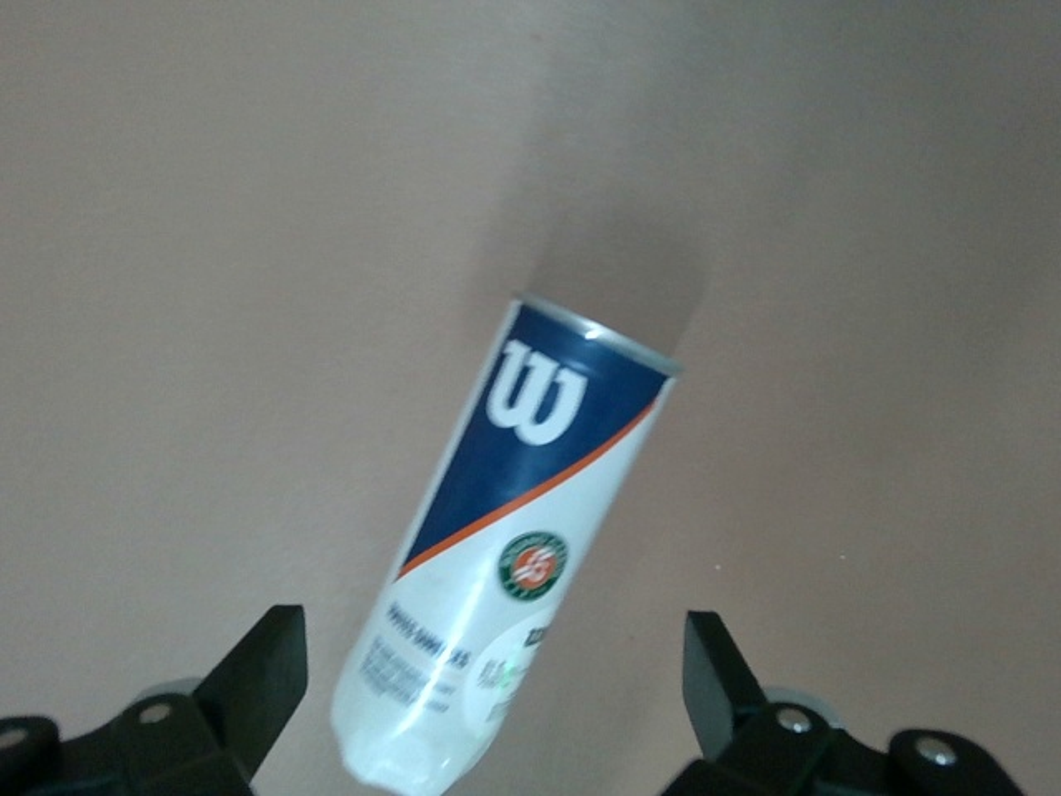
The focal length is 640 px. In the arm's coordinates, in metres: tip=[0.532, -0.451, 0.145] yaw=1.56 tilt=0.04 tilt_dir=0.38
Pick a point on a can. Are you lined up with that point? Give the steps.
Can: pixel (566, 402)
Where the gripper would land: (505, 547)
Offset right in the picture: about 0.023 m
Offset up in the picture: about 0.054 m
Picture right, in the arm's axes = (cos(yaw), sin(yaw)) = (cos(1.56), sin(1.56)) = (0.011, 1.000)
Picture up, in the arm's axes = (-sin(yaw), cos(yaw)) = (-1.000, 0.011)
Move = offset right * picture right + offset up * picture up = 0.023 * (0.011, 1.000) + 0.054 * (-1.000, 0.011) = (-0.054, 0.024) m
Goal = tip + move = (0.532, -0.451) + (-0.054, 0.024) = (0.478, -0.427) m
Length of the move = sqrt((-0.054)^2 + 0.024^2) = 0.059 m
Lined up (within 0.02 m)? 0.059 >= 0.02, so no
